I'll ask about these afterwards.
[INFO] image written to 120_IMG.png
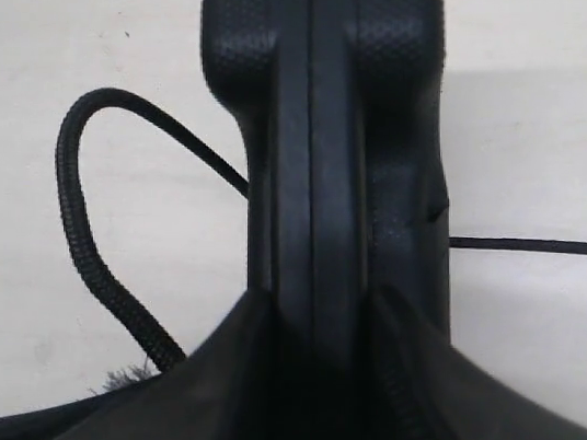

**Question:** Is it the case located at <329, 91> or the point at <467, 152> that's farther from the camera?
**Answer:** the point at <467, 152>

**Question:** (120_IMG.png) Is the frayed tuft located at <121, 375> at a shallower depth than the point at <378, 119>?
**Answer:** no

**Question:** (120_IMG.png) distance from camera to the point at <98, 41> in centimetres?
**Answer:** 41.4cm

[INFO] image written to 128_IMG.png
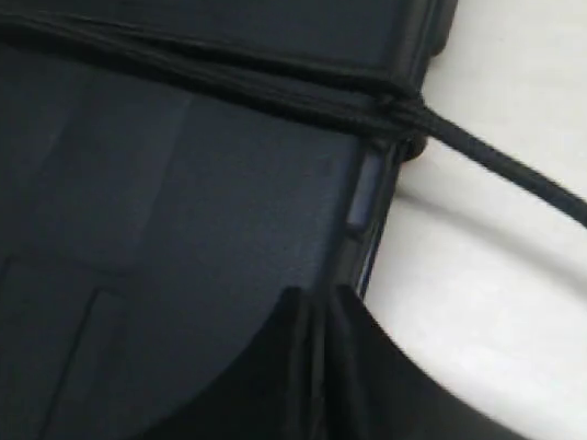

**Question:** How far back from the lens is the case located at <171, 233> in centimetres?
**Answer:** 17.6cm

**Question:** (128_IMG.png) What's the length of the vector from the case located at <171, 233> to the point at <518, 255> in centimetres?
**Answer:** 12.6cm

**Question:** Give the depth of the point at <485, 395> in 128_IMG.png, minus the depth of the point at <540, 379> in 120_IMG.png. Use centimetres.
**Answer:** -10.0cm

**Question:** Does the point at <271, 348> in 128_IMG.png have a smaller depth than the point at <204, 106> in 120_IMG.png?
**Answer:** yes

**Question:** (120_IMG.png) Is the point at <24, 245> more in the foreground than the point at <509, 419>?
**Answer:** no

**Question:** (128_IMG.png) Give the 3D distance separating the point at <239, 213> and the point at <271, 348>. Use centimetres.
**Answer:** 8.7cm

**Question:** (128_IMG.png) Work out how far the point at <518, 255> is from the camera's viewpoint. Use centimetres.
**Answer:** 20.1cm

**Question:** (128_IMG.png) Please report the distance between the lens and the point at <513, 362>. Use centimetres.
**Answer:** 19.1cm

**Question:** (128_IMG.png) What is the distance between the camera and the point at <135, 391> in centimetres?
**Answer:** 16.3cm

